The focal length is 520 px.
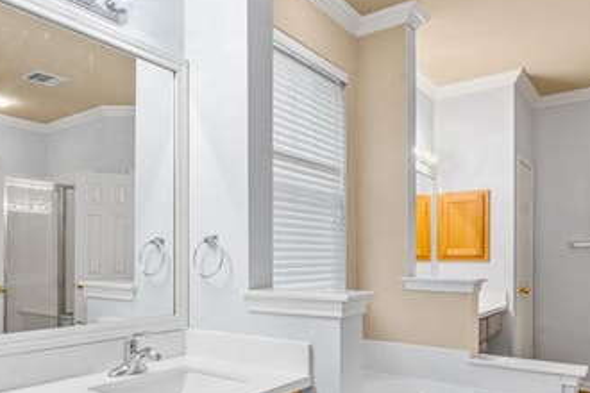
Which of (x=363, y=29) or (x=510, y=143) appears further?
(x=510, y=143)

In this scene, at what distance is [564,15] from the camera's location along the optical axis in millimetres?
3762

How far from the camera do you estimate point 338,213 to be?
11.0ft

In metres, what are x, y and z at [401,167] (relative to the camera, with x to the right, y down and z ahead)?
(0.63, -0.17, 3.45)

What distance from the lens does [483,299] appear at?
4.38m

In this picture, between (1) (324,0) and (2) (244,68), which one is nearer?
(2) (244,68)

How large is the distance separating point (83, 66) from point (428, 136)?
358cm

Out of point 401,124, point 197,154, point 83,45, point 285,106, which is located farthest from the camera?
point 401,124

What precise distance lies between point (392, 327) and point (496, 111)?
2.35 metres

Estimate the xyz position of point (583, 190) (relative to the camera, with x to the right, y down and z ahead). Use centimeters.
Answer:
(257, -2, 533)

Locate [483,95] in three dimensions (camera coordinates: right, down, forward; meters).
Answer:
(1.54, -0.82, 4.87)

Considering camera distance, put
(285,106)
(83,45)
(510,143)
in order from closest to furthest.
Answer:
(83,45), (285,106), (510,143)

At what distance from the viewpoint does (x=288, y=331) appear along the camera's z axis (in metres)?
1.75

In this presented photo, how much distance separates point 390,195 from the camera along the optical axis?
3453mm

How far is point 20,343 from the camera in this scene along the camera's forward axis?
4.47ft

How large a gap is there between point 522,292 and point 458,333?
6.71 ft

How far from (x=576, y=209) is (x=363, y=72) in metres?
2.87

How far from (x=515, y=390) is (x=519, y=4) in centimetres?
227

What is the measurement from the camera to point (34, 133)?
1525mm

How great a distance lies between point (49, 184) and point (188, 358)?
32.2 inches

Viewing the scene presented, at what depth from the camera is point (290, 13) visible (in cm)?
295

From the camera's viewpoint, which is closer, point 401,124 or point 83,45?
point 83,45

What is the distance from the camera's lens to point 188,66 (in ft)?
6.83
